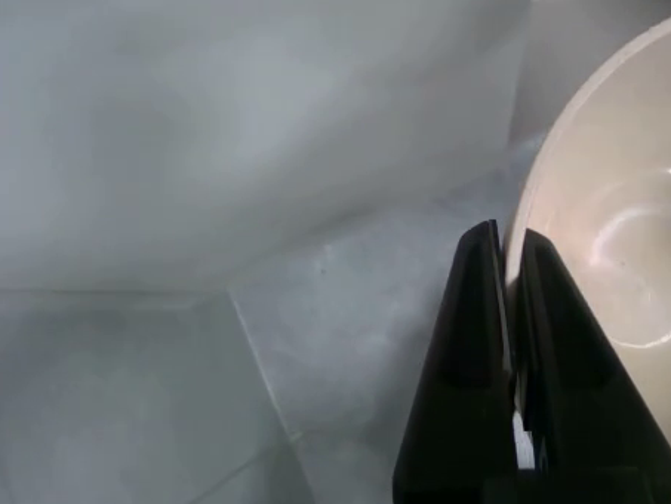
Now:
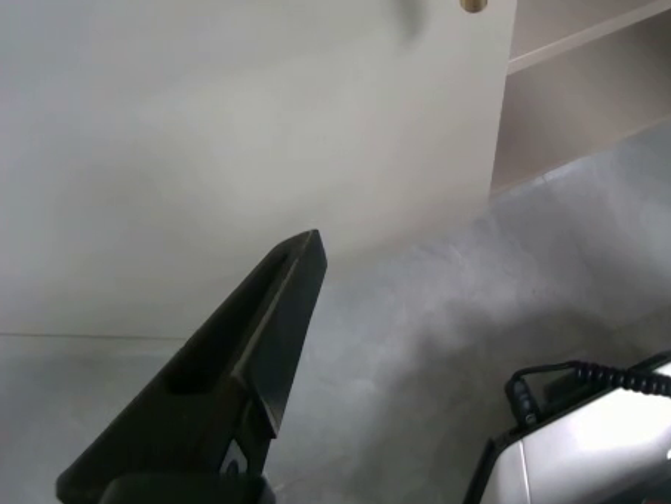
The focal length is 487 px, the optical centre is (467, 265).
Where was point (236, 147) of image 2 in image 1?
[227, 98]
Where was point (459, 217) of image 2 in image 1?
[473, 169]
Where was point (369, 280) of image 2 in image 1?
[381, 234]
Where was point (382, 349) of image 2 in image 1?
[395, 303]
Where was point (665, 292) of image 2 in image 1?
out of view
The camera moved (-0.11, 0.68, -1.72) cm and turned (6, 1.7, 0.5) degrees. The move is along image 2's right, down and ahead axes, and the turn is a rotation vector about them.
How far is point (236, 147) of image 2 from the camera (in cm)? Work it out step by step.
Same point in image 1: (227, 98)
Lens distortion: small
With the camera's turn undone = (227, 98) rotated by (-6, -1.7, -0.5) degrees = (215, 153)
Disparity in x = 215 - 236 = -21 px
Pixels from centre = 215 - 467 = -252 px
Depth = (focal length × move right - pixels from centre × move ahead) / disparity = (487 × (-0.11) - (-252) × (-1.72)) / (-21) = (-53.57 - 433.44) / (-21) = -487.01 / (-21) = 23.2 cm
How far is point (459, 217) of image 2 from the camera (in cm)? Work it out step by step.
Same point in image 1: (473, 169)
Lens distortion: small
With the camera's turn undone = (473, 169) rotated by (-6, -1.7, -0.5) degrees = (458, 221)
Disparity in y = 221 - 217 = 4 px, too small to triangulate
Estimated depth ≈ 56.8 cm
